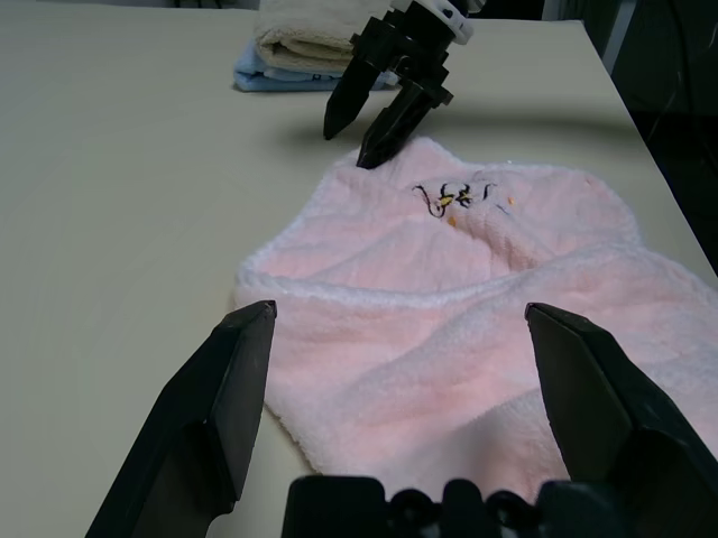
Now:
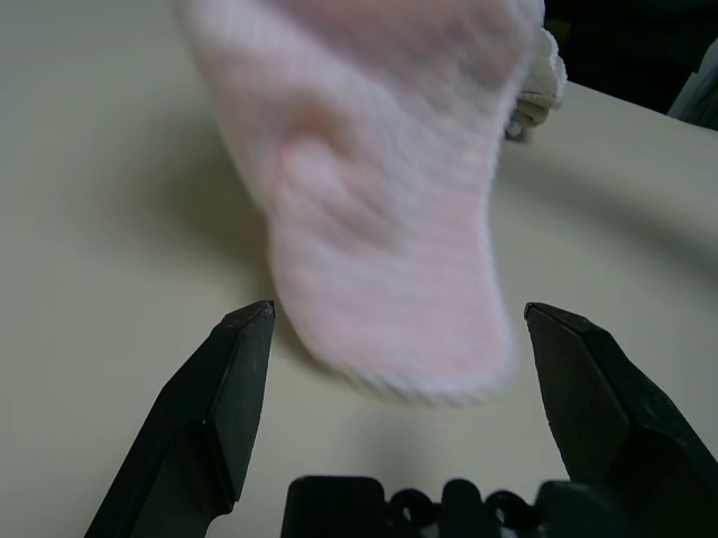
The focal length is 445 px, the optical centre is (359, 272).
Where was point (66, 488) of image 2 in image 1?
[59, 503]
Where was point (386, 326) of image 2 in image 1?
[305, 280]
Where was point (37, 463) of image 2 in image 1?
[27, 494]
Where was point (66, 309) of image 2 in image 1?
[15, 368]
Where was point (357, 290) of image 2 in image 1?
[272, 260]
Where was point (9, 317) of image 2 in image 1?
out of view
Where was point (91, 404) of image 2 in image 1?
[61, 433]
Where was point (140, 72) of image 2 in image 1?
[19, 141]
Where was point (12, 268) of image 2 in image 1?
out of view
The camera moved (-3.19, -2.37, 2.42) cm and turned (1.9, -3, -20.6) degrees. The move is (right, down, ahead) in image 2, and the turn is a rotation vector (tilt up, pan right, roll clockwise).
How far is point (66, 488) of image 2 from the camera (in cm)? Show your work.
Match in image 1: (59, 503)
Lens distortion: small
With the camera's turn undone = (59, 503) rotated by (-1.9, 3, 20.6) degrees = (26, 398)
Disparity in y = 398 - 488 = -90 px
Pixels from centre = 398 - 272 = 126 px
Depth = (focal length * move down - pixels from centre * move ahead) / disparity = (445 * (-2.37) - 126 * 2.42) / (-90) = (-1054.65 - 304.92) / (-90) = -1359.57 / (-90) = 15.1 cm
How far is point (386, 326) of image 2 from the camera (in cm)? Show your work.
Match in image 1: (305, 280)
Lens distortion: small
With the camera's turn undone = (305, 280) rotated by (-1.9, 3, 20.6) degrees = (326, 279)
Disparity in x = 326 - 386 = -60 px
Pixels from centre = 326 - 359 = -33 px
Depth = (focal length * move right - pixels from centre * move ahead) / disparity = (445 * (-3.19) - (-33) * 2.42) / (-60) = (-1419.55 - (-79.86)) / (-60) = -1339.69 / (-60) = 22.3 cm
